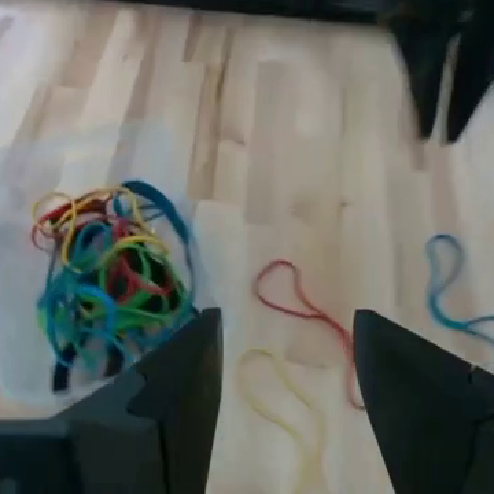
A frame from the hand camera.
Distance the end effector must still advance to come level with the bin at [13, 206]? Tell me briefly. 11.4 in ahead.
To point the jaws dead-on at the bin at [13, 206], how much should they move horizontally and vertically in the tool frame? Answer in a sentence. To line the gripper up with the bin at [13, 206] in its own frame, it should move 8.8 in to the left and 1.7 in down.
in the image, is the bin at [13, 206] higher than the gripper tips Yes.
